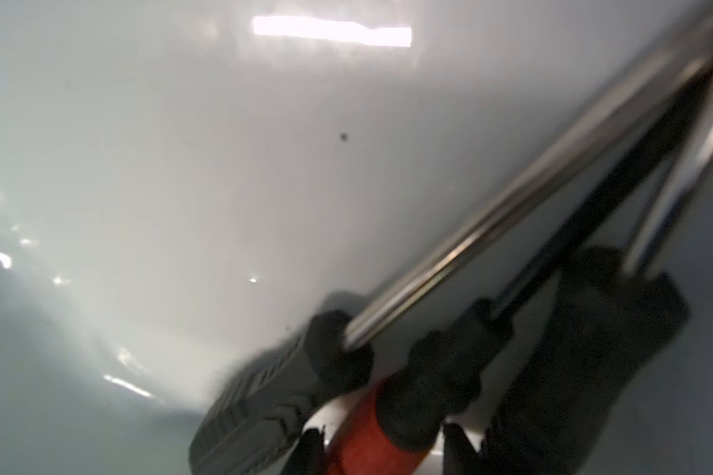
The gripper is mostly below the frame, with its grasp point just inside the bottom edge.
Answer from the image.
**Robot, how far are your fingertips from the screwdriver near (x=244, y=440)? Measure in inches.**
I estimate 1.5 in.

